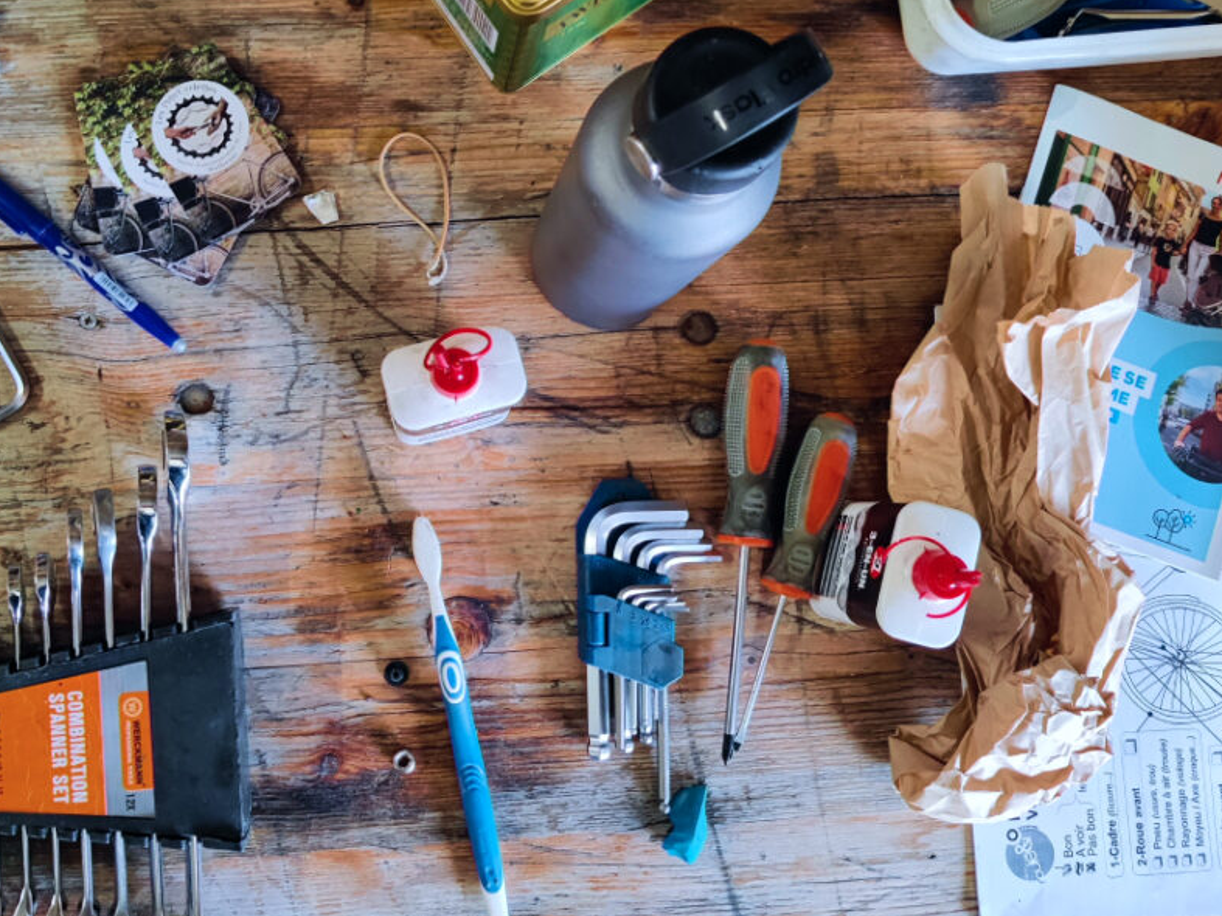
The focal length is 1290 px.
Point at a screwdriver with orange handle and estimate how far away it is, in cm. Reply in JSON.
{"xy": [750, 480], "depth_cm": 60.9}
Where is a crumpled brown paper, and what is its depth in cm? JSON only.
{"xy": [1025, 505], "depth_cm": 60.3}
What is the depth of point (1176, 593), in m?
0.64
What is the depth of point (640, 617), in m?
0.60
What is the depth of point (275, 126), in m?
0.63
